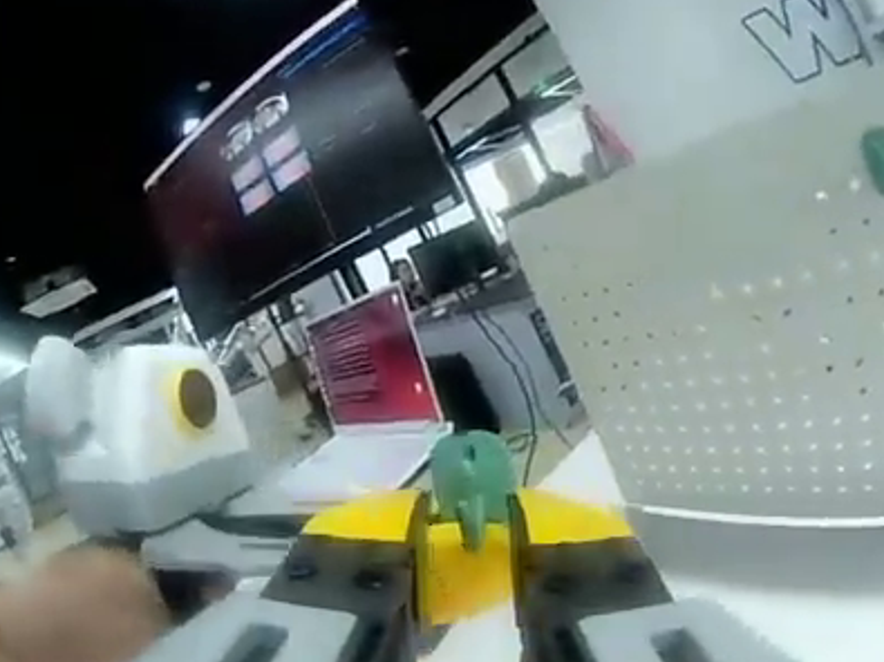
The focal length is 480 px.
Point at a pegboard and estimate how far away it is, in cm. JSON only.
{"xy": [802, 347], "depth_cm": 28.4}
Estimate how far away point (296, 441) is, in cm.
403.0
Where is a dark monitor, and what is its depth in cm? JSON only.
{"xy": [448, 262], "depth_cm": 325.2}
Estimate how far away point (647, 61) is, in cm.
245.7
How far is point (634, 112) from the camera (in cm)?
261.5
